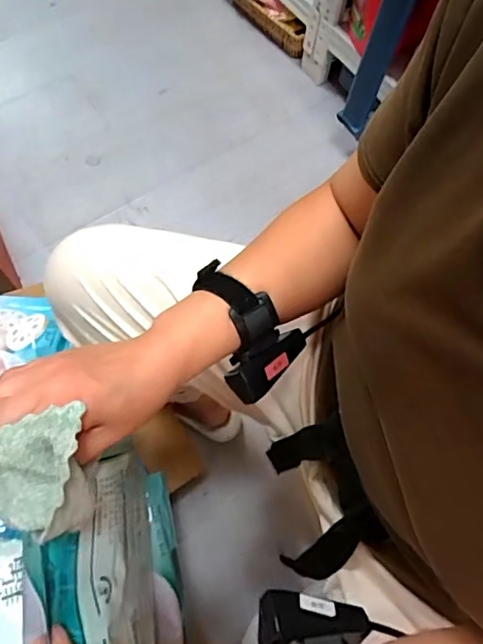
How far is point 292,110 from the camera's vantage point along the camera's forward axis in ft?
3.82

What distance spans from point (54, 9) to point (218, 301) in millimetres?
1203

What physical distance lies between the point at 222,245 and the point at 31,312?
0.28 m

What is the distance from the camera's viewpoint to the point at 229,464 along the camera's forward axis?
0.95m

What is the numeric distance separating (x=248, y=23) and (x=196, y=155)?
0.40 m

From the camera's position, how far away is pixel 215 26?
1233 millimetres

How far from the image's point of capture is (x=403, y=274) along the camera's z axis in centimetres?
28.6

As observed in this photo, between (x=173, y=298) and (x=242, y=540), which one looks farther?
(x=242, y=540)

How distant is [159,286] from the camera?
588 millimetres

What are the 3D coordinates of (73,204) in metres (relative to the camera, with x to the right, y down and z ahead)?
(-0.357, -0.258, 1.109)

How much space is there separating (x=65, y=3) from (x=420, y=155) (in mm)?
1313

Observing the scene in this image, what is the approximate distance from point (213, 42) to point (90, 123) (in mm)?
373

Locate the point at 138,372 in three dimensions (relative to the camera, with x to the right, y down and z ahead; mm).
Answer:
(-69, 30, 371)

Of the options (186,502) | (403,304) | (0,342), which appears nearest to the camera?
(403,304)

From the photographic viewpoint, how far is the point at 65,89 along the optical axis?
1189 mm

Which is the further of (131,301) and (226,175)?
(226,175)

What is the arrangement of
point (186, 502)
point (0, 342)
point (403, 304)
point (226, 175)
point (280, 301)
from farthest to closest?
point (226, 175), point (186, 502), point (0, 342), point (280, 301), point (403, 304)

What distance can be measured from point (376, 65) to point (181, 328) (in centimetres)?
73.5

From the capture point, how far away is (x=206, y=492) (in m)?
0.94

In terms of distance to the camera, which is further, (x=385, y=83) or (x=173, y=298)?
(x=385, y=83)

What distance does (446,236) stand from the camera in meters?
0.26

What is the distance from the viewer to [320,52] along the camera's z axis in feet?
3.59

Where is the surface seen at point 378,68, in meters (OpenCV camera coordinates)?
(0.248, -0.461, 0.886)
